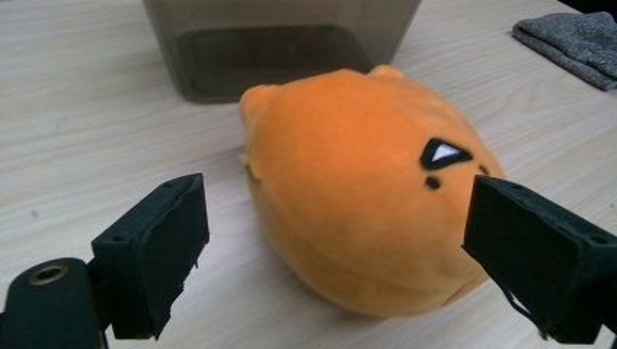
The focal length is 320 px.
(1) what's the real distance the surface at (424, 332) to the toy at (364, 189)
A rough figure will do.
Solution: About 0.11 meters.
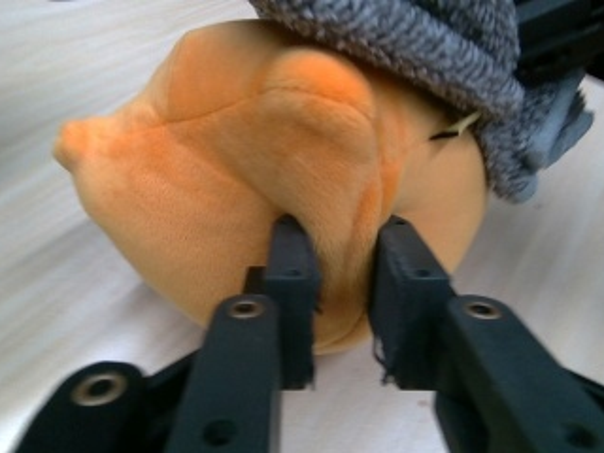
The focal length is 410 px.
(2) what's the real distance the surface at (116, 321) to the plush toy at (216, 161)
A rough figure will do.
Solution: About 0.10 meters.
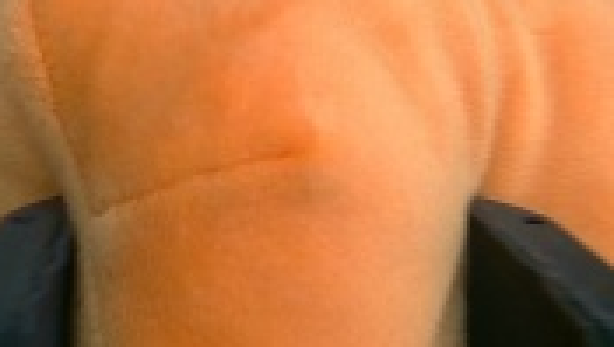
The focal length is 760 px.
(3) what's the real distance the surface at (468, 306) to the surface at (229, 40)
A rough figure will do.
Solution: About 0.04 meters.
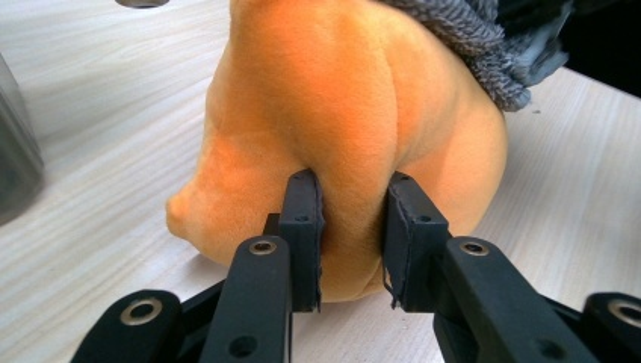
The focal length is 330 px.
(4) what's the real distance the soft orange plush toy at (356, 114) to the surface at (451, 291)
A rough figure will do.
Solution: About 0.05 meters.
